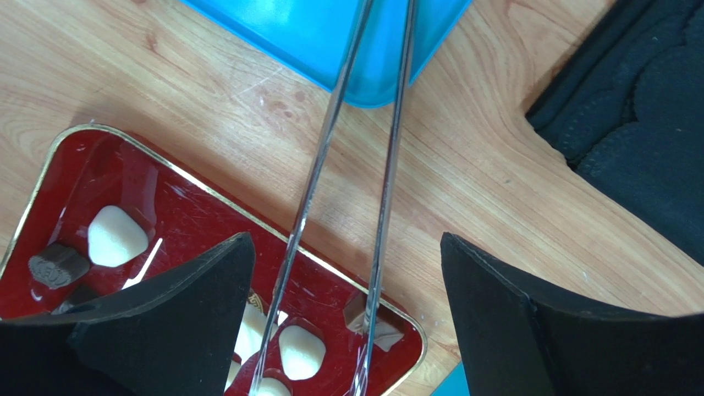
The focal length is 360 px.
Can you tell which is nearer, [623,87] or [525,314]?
[525,314]

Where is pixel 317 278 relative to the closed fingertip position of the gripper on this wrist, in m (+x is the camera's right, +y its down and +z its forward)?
(-0.018, 0.034, 0.074)

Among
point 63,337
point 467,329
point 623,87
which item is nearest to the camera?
point 63,337

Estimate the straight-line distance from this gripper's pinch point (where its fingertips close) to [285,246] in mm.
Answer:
75

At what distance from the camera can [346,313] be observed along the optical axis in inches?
8.87

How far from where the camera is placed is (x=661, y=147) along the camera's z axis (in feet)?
0.568

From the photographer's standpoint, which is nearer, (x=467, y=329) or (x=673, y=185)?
(x=467, y=329)

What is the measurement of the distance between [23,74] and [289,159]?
5.68 inches

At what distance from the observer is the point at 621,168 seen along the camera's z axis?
17.5cm

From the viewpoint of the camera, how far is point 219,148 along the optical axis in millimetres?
196

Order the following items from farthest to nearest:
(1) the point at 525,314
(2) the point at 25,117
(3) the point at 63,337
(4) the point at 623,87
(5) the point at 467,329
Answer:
(2) the point at 25,117 > (4) the point at 623,87 > (5) the point at 467,329 > (1) the point at 525,314 > (3) the point at 63,337

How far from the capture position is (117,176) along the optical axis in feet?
0.661

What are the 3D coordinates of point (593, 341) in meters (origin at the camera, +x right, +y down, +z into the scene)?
(0.038, 0.022, 0.054)

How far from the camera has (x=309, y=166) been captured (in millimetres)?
198

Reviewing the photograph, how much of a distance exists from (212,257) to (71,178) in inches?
5.81

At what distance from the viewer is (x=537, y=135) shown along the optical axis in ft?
0.614

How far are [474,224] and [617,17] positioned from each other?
11.9cm

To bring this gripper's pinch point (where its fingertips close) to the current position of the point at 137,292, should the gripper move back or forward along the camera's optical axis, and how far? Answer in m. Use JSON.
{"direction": "back", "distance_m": 0.067}

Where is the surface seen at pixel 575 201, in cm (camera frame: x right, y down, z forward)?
(13.0, 0.2, 20.1)

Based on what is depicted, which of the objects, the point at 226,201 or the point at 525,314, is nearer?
the point at 525,314

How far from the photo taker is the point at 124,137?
0.173 metres

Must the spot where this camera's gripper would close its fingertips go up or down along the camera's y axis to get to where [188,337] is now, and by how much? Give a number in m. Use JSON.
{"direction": "down", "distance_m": 0.018}

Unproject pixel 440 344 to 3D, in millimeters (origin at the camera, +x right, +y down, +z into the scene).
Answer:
(65, 103, 245)

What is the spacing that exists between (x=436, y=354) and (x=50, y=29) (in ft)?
0.970

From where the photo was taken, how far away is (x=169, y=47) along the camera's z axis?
0.176 meters

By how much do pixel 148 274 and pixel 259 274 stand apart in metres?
0.073

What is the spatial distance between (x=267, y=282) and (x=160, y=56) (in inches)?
5.59
